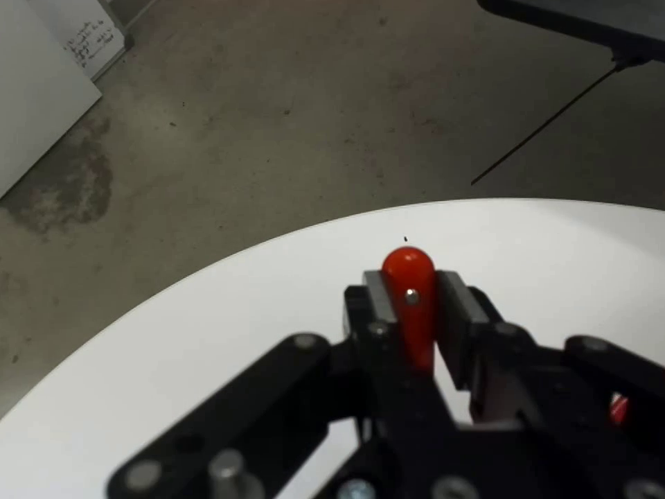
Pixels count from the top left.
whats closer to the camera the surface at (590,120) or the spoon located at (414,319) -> The spoon located at (414,319), by the look of it.
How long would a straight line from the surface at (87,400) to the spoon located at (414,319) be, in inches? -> That's roughly 12.1 inches.
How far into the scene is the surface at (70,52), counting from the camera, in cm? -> Estimated at 146.5 centimeters.
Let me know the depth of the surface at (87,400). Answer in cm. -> Looks like 36.9 centimeters.
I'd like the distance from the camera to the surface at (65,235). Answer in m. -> It's 1.357 meters away.
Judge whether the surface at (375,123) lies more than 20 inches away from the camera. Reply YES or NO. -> YES
